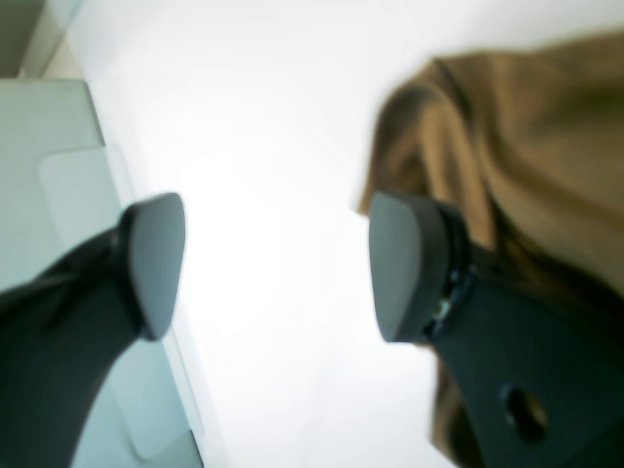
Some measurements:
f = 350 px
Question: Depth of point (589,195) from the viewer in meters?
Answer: 0.142m

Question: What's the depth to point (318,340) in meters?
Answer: 0.295m

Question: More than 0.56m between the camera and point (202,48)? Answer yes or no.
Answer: no

